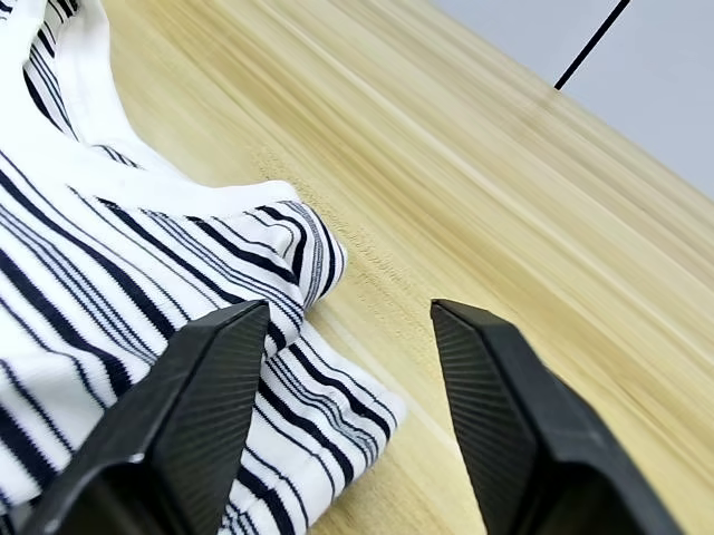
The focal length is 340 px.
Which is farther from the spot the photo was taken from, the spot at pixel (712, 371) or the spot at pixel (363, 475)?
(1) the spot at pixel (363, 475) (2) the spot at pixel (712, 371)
2
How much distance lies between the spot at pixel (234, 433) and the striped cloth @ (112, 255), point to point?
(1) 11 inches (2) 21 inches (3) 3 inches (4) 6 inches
3
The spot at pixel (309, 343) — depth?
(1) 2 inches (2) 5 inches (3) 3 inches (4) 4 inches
2
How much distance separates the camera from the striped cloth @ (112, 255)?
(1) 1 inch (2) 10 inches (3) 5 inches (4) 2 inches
3
